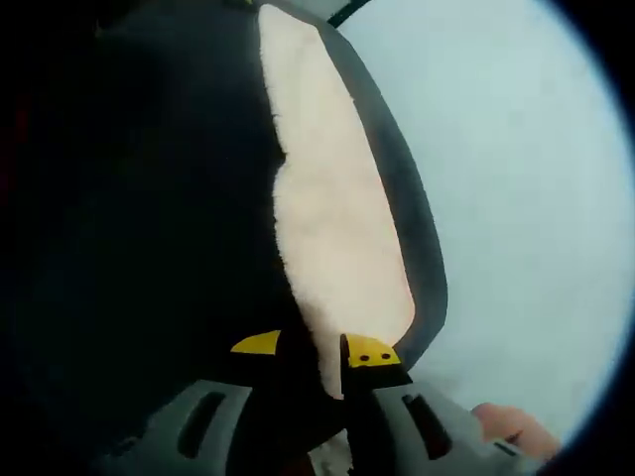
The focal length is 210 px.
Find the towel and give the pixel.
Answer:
(332, 228)

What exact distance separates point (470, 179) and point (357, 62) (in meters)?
0.539

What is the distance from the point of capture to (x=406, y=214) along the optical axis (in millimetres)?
339

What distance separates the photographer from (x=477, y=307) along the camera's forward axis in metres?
0.371

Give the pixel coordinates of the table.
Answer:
(526, 198)

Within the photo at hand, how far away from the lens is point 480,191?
1.226ft

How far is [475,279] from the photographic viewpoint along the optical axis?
384 mm

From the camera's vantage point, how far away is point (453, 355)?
396 millimetres

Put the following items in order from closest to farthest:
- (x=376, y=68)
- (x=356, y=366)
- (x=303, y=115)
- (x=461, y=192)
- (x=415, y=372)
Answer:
(x=356, y=366), (x=303, y=115), (x=461, y=192), (x=415, y=372), (x=376, y=68)

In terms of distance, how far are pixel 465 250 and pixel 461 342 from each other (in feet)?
0.772

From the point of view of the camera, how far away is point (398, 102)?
1.718ft

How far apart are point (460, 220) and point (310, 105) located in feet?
1.386

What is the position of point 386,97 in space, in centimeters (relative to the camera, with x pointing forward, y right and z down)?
(55.4, 22.8, -46.3)

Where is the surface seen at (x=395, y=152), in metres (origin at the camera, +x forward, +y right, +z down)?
(0.401, 0.167, -0.183)

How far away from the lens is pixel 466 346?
1.227 feet

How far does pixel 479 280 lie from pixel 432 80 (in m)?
0.569

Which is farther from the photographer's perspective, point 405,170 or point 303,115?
point 405,170

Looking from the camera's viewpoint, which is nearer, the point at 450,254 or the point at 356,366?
the point at 356,366

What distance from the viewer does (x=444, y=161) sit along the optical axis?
44.0cm
